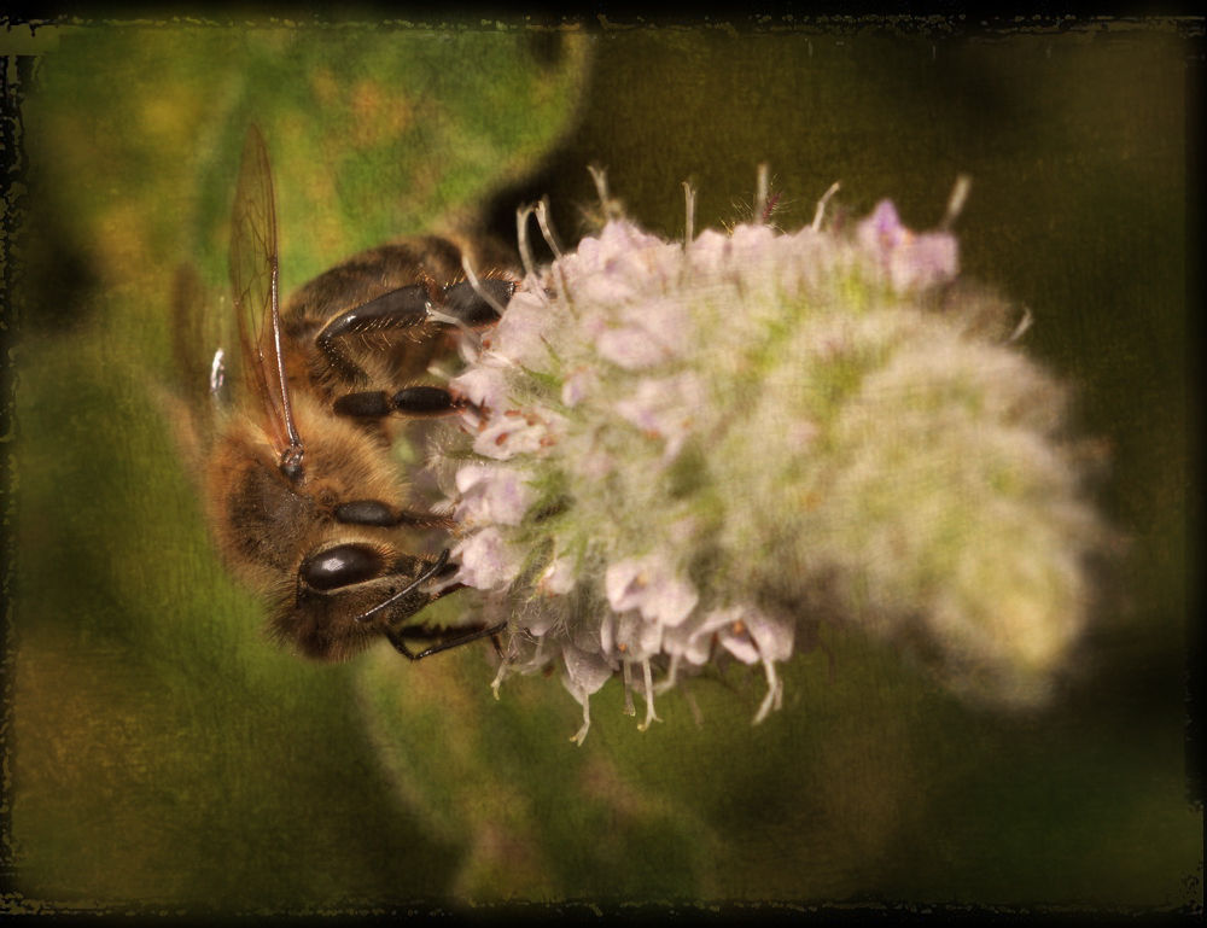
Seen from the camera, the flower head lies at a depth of 4 centimeters.
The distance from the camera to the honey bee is 4 centimeters.
